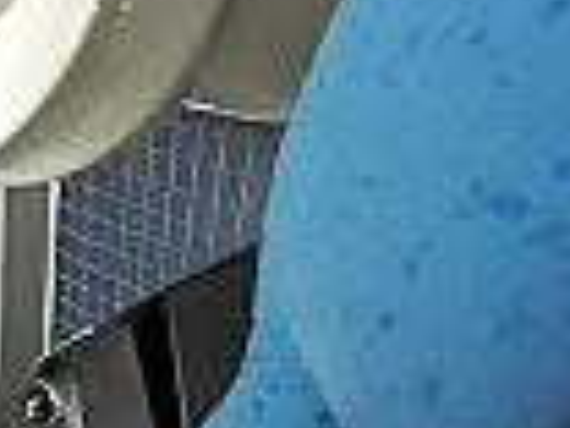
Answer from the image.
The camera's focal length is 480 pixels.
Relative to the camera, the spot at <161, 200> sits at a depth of 86.4 cm.
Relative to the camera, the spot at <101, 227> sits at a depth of 96.5 cm.
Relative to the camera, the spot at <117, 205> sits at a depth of 92.9 cm.
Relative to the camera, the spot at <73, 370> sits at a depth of 56.9 cm.
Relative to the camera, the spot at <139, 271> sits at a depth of 92.0 cm.
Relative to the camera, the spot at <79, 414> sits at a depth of 56.6 cm.
